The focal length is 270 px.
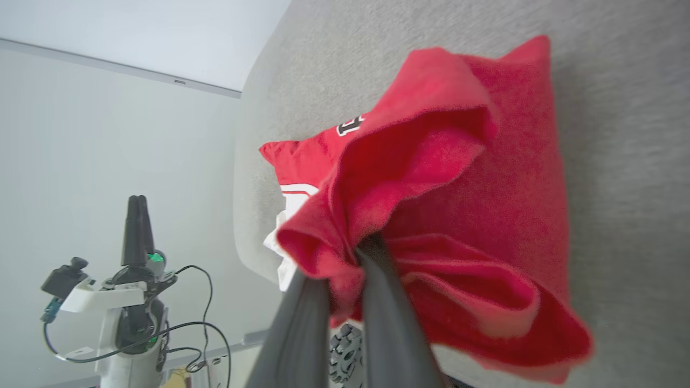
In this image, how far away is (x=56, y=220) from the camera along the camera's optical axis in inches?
29.52

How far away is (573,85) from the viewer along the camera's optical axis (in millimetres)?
120

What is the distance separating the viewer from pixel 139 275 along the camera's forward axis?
11.81 inches

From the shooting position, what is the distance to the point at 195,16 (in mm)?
708

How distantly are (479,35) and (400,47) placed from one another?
69mm

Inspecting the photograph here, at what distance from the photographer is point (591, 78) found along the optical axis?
0.115 m

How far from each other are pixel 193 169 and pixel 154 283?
0.771 m

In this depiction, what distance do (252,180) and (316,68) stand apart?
0.980ft

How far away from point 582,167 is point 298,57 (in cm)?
37.6

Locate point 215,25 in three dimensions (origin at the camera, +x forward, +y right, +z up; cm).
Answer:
(74.1, -36.9, 47.5)

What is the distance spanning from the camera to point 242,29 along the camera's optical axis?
0.755 meters

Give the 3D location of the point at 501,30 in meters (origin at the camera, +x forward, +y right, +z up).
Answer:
(0.147, 0.090, 0.092)

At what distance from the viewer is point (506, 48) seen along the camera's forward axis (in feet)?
0.474

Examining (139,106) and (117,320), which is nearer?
(117,320)

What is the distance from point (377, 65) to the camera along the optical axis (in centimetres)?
23.3

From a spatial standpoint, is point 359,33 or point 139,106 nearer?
point 359,33

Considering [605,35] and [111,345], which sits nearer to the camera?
[605,35]
